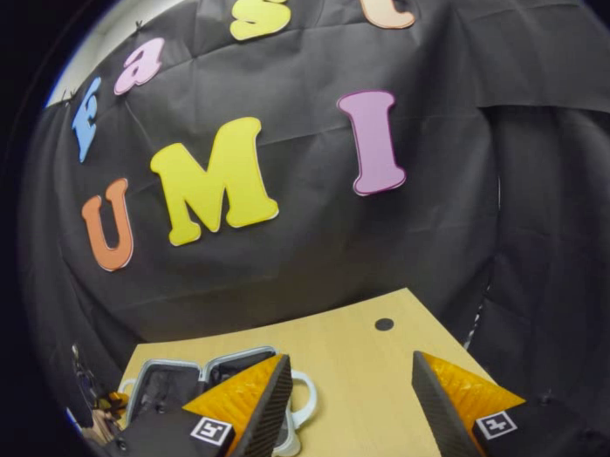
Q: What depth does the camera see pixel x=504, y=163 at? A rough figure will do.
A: 79 cm.
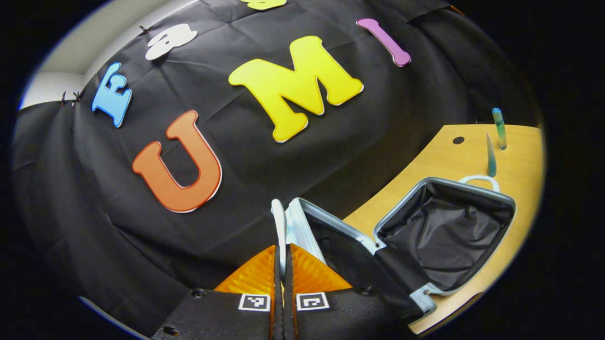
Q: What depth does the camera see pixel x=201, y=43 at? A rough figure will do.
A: 37 cm.
